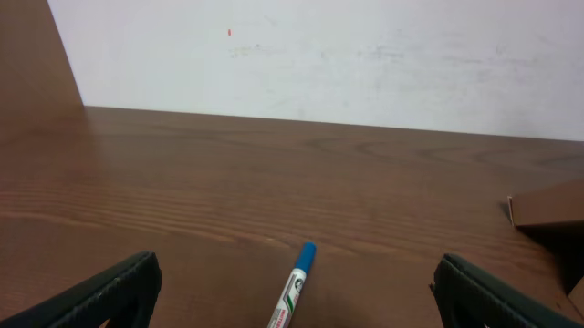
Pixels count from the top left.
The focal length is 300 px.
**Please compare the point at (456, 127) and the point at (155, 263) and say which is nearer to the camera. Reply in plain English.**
Of the point at (456, 127) and the point at (155, 263), the shallower in depth is the point at (155, 263).

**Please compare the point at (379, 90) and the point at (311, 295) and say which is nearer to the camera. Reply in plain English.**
Of the point at (379, 90) and the point at (311, 295), the shallower in depth is the point at (311, 295).

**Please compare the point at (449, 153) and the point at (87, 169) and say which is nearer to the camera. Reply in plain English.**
Of the point at (449, 153) and the point at (87, 169), the shallower in depth is the point at (87, 169).

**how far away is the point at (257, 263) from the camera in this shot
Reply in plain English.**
From the lens, the point at (257, 263) is about 304 mm away.

